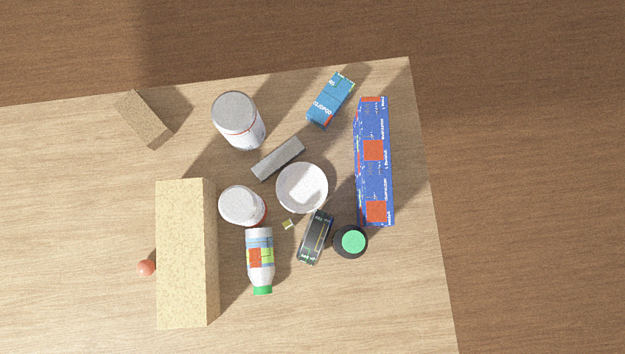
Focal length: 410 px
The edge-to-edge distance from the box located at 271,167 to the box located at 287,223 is 8cm.
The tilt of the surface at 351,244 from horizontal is 0°.
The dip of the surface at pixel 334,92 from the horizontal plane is 0°.
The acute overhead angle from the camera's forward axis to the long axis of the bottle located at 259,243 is 1°.
